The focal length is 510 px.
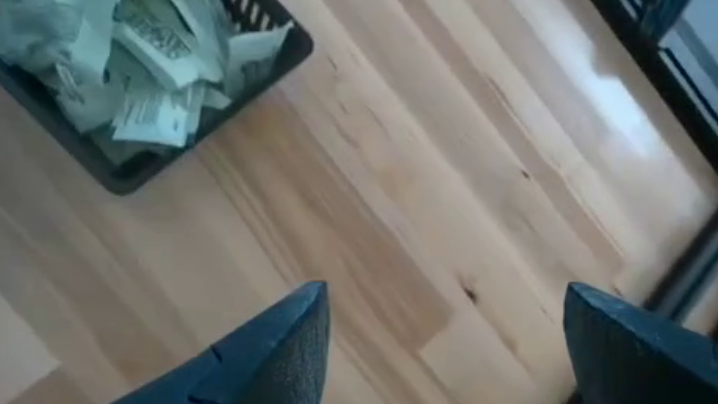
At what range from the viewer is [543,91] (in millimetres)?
345

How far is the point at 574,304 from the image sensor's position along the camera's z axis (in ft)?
0.315

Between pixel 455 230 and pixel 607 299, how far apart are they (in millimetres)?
217

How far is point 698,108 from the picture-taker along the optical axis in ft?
1.175

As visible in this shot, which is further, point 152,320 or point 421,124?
point 421,124

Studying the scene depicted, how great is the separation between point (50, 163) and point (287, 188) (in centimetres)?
11.3

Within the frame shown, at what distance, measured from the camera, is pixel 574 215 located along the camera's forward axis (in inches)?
12.98

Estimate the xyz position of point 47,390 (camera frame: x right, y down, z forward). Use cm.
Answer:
(-13.9, 8.5, 23.8)

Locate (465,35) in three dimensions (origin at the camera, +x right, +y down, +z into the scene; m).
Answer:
(0.072, -0.112, 0.337)

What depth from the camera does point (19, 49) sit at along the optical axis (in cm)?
22.5

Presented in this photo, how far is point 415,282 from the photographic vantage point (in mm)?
292

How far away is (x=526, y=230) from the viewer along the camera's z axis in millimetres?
318

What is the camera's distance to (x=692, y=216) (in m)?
0.356

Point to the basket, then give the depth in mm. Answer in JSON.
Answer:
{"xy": [116, 166], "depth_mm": 224}

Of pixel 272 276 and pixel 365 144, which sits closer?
pixel 272 276

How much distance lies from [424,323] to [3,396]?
0.658ft

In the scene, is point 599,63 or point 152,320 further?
point 599,63

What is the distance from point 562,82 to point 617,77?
2.05 inches
